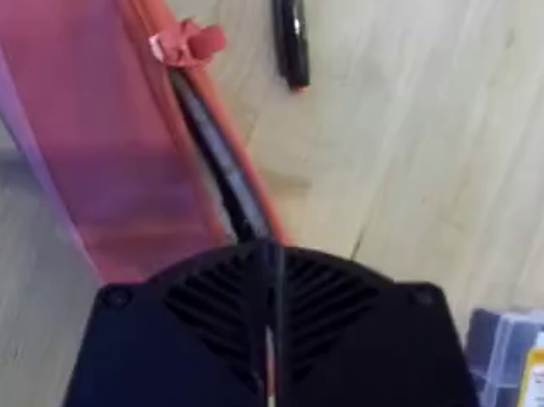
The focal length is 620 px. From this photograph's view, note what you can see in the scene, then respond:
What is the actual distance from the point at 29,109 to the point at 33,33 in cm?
3.2

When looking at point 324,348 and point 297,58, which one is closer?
point 324,348

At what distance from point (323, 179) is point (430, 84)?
94mm

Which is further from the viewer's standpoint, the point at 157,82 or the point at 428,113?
the point at 428,113

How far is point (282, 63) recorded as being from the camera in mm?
346

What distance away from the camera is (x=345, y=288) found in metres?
0.168

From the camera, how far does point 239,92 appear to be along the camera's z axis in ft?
1.113

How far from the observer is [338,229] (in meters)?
0.376

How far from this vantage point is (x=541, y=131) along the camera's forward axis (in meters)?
0.435

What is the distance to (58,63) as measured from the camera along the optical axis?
0.804 feet

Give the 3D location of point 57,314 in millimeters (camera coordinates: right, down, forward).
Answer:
(-109, 56, 314)

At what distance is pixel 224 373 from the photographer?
14.1cm

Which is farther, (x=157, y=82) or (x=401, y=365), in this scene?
(x=157, y=82)

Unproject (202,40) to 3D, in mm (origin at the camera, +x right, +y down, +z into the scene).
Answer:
(-26, -61, 230)

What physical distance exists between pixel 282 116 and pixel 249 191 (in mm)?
121

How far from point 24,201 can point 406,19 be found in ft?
0.793

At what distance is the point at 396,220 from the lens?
393 millimetres

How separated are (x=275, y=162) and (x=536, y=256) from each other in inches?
8.58

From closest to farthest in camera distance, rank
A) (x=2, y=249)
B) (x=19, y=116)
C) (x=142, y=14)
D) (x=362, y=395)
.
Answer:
(x=362, y=395) < (x=142, y=14) < (x=19, y=116) < (x=2, y=249)

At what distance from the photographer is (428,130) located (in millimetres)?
395

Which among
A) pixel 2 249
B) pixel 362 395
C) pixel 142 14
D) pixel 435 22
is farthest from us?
pixel 435 22

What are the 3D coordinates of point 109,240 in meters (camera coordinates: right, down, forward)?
(-0.071, 0.016, 0.273)

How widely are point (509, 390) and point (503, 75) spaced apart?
0.677 ft
